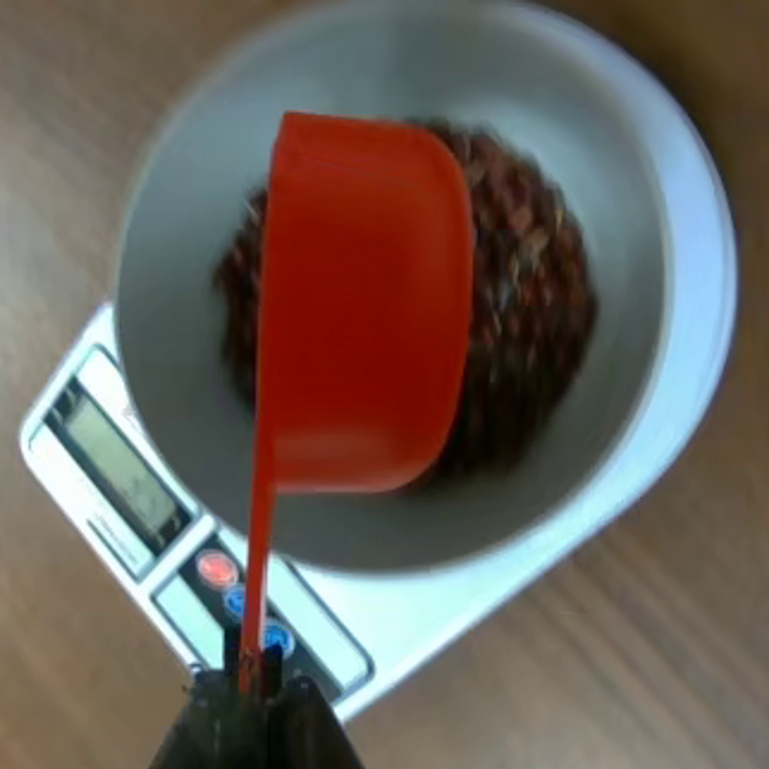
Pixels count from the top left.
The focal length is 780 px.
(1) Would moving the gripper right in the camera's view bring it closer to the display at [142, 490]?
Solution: No.
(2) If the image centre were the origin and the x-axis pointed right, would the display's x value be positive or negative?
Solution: Negative.
